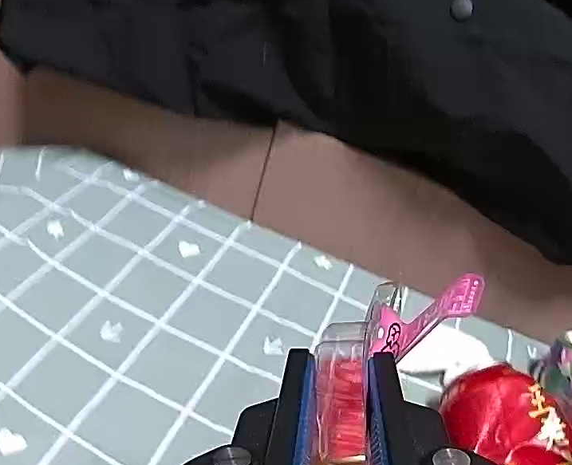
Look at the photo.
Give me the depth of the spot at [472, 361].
Approximately 308 millimetres.
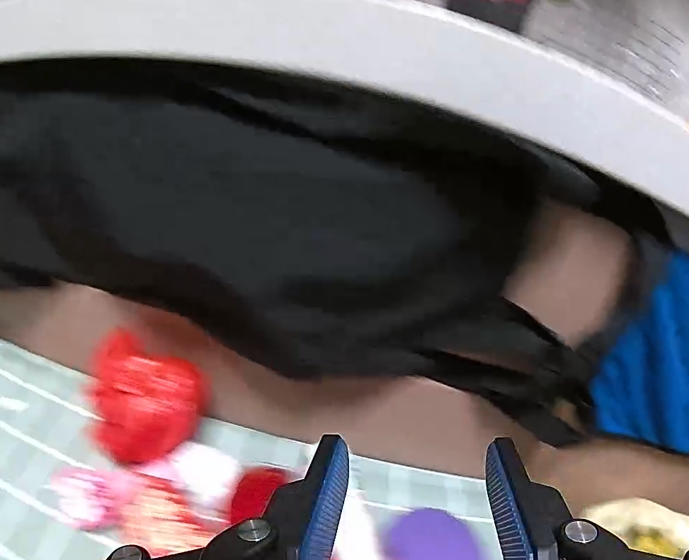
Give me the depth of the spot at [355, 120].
Approximately 232 millimetres.
